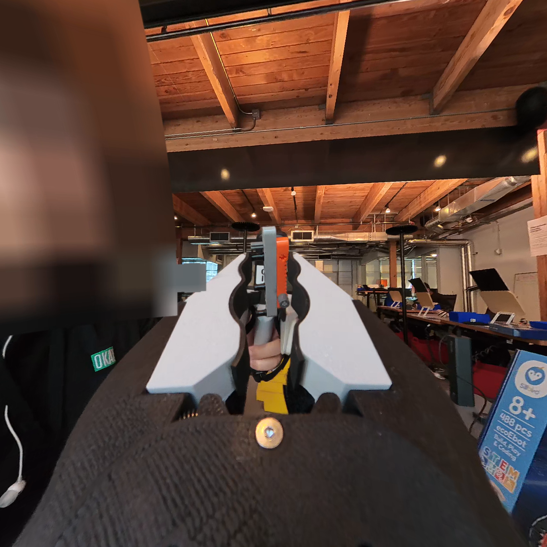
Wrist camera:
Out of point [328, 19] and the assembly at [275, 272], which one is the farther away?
Seen from the camera, of point [328, 19] and the assembly at [275, 272] the further one is point [328, 19].

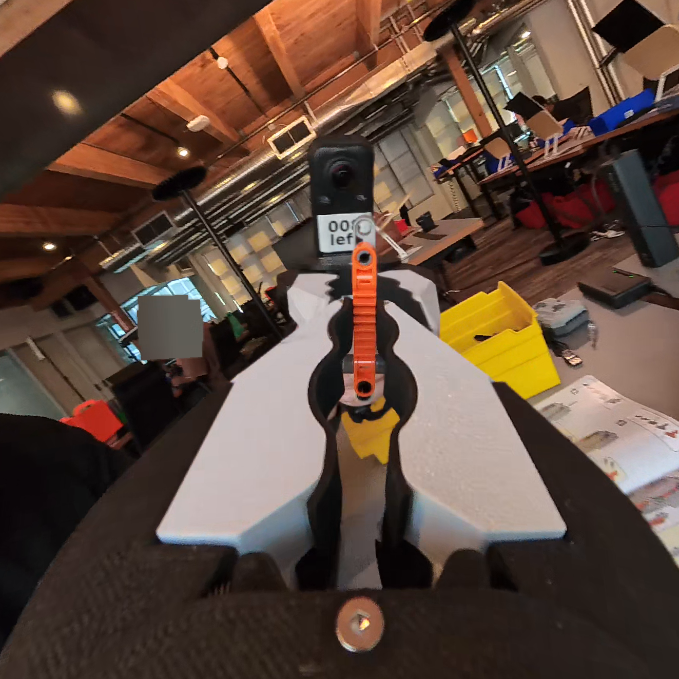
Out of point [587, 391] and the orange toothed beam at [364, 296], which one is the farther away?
Seen from the camera, of point [587, 391] and the orange toothed beam at [364, 296] the further one is point [587, 391].

